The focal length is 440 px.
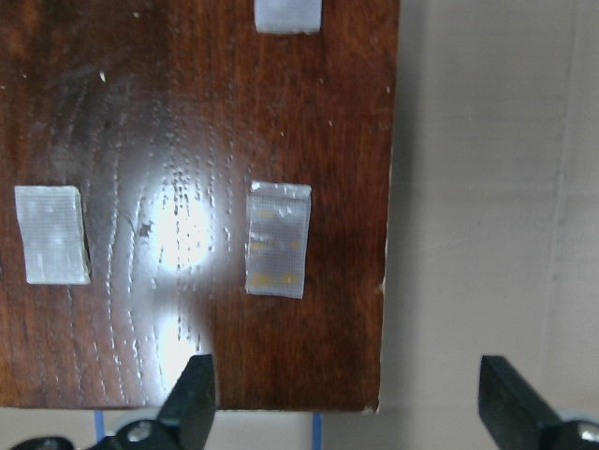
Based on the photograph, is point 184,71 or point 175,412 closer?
point 175,412

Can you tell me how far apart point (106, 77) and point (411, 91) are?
0.28 metres

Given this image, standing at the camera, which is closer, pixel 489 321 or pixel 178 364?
pixel 178 364

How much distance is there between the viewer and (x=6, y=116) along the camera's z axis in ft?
0.73

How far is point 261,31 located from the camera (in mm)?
216

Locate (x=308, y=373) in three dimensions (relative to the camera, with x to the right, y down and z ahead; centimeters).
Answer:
(0.1, 8.4, 24.7)

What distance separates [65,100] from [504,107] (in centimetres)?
36.8

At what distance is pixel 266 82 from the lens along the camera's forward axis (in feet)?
0.72

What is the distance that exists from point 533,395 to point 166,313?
0.19 meters

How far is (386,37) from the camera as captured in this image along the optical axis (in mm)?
216

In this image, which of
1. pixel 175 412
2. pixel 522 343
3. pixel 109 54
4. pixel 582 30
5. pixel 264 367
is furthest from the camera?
pixel 522 343

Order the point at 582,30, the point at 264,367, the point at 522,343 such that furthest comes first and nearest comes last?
the point at 522,343
the point at 582,30
the point at 264,367

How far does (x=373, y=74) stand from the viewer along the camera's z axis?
21.9 centimetres

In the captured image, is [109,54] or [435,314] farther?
[435,314]

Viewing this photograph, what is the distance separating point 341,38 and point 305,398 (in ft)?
0.64

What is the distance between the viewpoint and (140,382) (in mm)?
250

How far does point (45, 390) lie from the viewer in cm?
24.9

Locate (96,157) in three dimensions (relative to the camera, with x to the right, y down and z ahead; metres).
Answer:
(-0.110, -0.035, 0.228)

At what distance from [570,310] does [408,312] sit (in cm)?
17.3

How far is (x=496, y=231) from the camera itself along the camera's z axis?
17.25 inches

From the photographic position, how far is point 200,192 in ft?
0.76

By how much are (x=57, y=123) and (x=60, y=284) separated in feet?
0.28

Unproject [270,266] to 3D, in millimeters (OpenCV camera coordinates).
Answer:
(-20, 23, 236)
